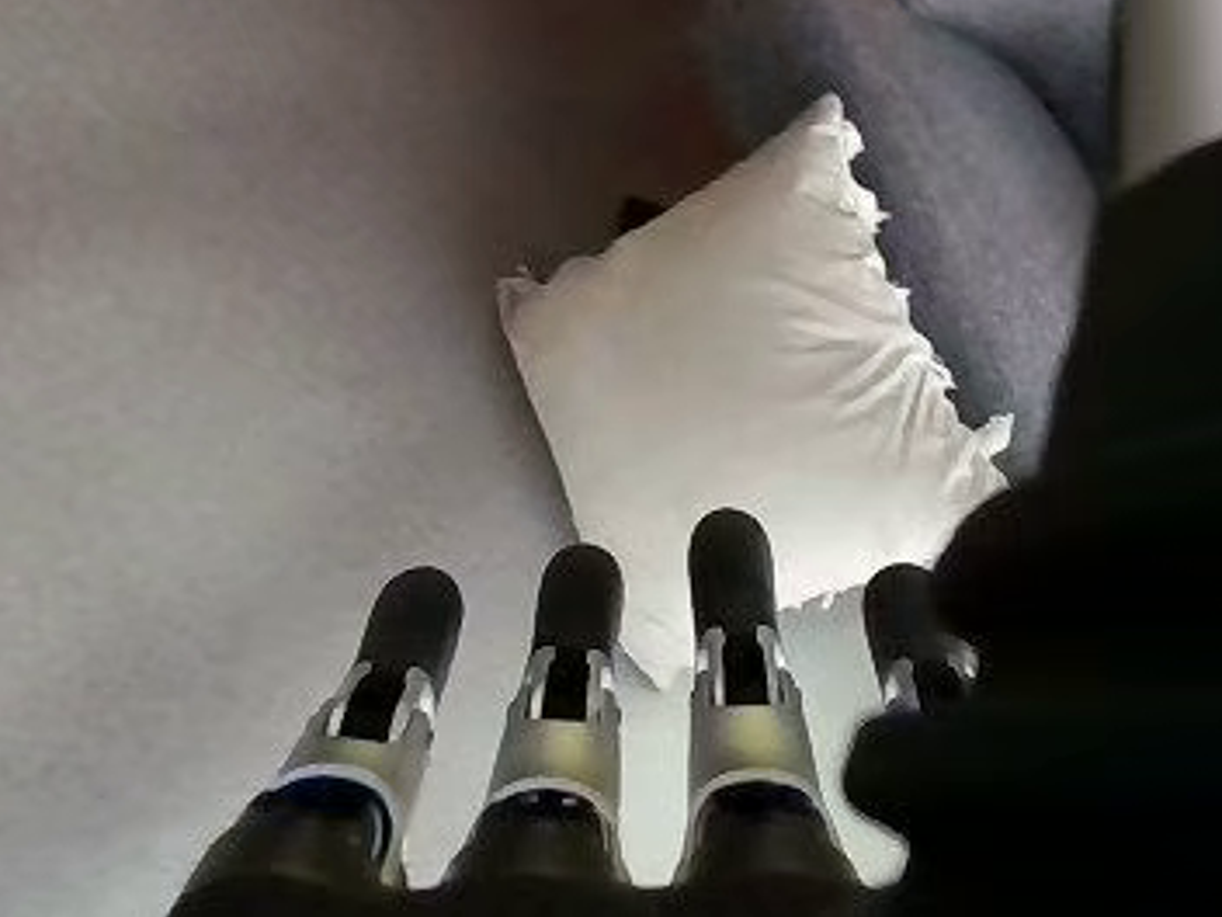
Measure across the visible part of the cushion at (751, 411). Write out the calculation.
Actual span ≈ 37.4 cm
Edge pixels: (654, 222), (844, 589)
Span in the image = √((844 − 654)² + (589 − 222)²) = 413 px
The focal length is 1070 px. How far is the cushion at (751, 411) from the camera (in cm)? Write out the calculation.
Distance = focal length × actual span ÷ span in the image = 1070 × 37.4 ÷ 413 = 96.9 cm
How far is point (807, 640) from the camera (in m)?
1.28
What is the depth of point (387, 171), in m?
1.10
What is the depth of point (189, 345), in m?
0.87
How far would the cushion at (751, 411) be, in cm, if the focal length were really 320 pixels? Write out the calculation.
Distance = focal length × actual span ÷ span in the image = 320 × 37.4 ÷ 413 = 29.0 cm
